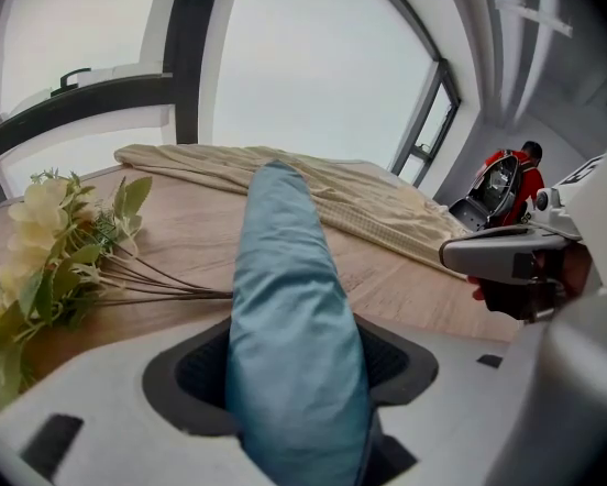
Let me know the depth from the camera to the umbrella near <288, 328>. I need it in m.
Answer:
0.075
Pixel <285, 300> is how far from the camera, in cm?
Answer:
8.4
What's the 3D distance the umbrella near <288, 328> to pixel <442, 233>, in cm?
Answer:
40.9
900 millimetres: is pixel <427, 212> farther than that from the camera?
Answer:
No.
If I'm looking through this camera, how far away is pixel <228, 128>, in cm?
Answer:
55.8
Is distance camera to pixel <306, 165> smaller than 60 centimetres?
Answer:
Yes.
